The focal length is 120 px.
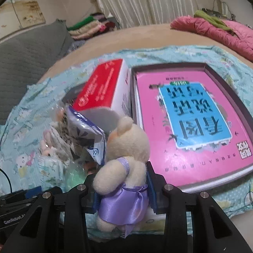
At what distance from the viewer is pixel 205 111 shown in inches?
7.77

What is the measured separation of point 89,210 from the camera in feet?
0.20

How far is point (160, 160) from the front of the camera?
0.17 m

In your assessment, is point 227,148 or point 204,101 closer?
point 227,148

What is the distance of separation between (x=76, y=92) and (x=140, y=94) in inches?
5.61

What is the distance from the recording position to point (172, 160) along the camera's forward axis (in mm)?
161

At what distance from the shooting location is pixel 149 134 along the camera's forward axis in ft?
0.65

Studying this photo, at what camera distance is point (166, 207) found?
58 mm

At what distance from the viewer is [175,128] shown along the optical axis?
0.629 feet

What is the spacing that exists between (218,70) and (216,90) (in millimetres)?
126

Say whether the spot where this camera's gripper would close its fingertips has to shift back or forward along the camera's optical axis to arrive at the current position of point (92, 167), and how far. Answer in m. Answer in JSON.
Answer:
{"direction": "forward", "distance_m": 0.034}

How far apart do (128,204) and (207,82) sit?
0.32 metres

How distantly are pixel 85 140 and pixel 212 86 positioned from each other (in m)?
0.31

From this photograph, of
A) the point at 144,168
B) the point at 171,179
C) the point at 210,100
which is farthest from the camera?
the point at 210,100

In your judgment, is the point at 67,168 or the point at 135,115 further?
the point at 135,115

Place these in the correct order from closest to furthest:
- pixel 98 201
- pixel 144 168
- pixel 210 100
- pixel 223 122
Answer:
pixel 98 201 → pixel 144 168 → pixel 223 122 → pixel 210 100

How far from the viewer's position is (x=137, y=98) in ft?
0.85

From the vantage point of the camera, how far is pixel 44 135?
22.8 cm

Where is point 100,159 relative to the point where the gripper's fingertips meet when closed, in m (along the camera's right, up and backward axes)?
(-0.030, 0.007, -0.002)

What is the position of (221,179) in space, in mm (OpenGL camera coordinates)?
(131, -71, -114)

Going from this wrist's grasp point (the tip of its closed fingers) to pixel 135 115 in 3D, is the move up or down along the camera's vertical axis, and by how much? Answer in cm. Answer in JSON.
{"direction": "up", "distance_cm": 6.3}

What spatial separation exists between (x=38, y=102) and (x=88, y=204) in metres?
0.56

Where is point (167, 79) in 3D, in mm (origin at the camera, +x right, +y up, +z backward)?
(106, 123, -280)

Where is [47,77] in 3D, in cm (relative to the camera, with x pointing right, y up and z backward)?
(-55.7, 35.7, -66.6)

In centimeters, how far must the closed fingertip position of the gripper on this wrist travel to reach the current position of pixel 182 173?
8.2

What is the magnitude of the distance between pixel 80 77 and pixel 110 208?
1.640 feet

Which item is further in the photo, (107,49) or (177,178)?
(107,49)
